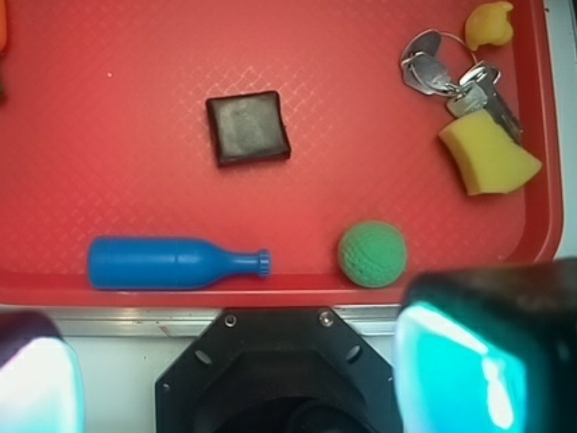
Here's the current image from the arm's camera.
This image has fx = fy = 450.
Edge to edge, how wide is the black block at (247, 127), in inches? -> 1.7 in
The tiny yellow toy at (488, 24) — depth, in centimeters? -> 29.1 cm
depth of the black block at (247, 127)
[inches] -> 11.2 in
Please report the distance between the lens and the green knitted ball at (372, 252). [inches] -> 10.6 in
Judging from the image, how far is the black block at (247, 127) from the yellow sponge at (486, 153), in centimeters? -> 15.5 cm
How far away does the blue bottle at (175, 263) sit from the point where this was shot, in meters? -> 0.265 m
